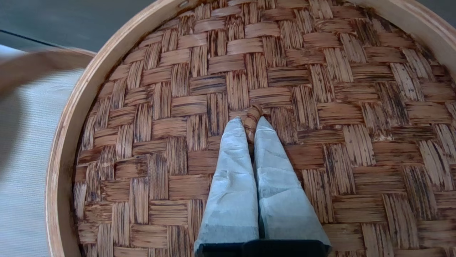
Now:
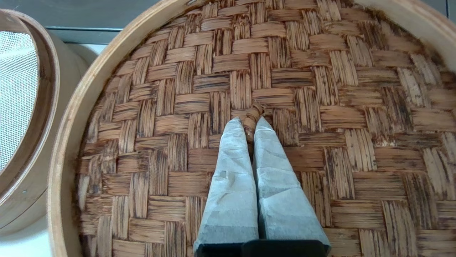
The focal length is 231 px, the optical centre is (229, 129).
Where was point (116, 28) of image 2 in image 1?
hidden
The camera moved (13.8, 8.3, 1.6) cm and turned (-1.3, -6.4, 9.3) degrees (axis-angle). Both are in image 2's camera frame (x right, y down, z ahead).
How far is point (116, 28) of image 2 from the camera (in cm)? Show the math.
Match in image 1: hidden, so can't triangulate
Depth by eye ≈ 36.4 cm
